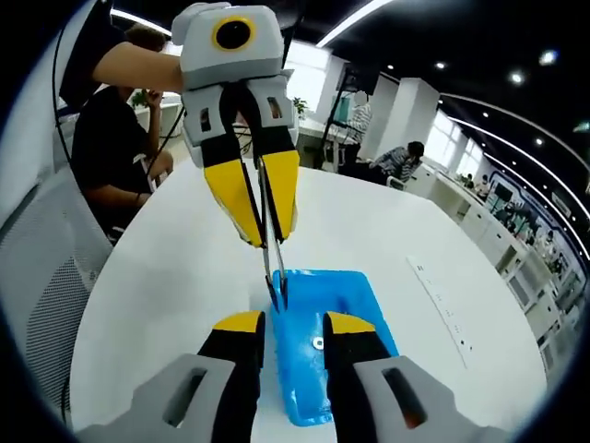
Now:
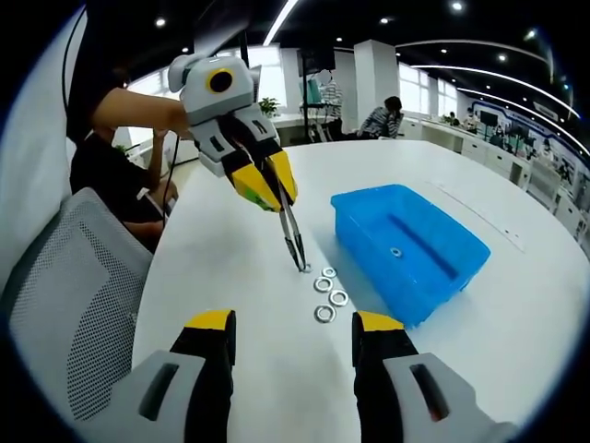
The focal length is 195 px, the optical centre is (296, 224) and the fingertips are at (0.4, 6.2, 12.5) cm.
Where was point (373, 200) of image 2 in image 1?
[326, 281]
